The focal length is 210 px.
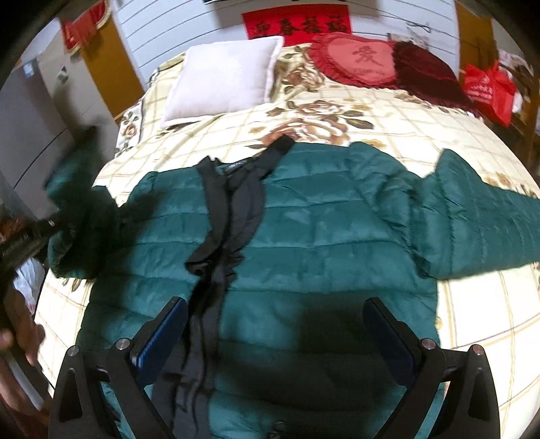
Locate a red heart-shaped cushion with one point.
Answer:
(357, 59)

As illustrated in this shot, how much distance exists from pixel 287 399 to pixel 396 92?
969mm

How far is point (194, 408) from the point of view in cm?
12.6

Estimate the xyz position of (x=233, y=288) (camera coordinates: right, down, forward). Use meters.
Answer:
(-0.037, 0.045, 0.191)

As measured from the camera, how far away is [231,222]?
0.760ft

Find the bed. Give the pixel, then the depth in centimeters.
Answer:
(387,111), 39.3 centimeters

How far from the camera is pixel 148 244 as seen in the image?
0.832 ft

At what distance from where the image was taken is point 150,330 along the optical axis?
0.242ft

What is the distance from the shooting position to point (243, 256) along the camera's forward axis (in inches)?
8.24

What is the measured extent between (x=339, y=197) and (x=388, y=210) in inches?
2.35

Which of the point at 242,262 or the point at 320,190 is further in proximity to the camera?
the point at 320,190

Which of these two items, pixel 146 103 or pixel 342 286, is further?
pixel 146 103

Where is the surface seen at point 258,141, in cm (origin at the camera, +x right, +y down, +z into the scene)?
(-2.9, -20.2, 39.5)

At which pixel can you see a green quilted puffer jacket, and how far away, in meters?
(321, 236), 0.207 meters

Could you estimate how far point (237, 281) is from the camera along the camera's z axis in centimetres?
19.4

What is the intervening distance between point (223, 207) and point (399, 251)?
0.649 feet

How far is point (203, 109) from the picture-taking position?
0.571 m

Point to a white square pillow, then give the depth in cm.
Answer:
[223,77], 52.0 cm

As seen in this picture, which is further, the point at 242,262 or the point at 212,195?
the point at 212,195

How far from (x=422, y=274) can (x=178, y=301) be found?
198 mm

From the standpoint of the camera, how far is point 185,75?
1.752ft
